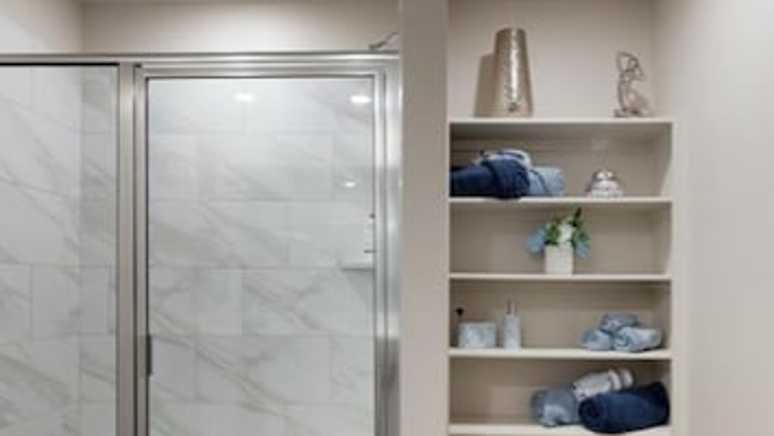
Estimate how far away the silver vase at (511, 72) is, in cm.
257.6
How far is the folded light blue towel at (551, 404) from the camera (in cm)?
259.8
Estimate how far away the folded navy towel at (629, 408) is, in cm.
244.5
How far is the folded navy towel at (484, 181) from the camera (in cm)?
244.9
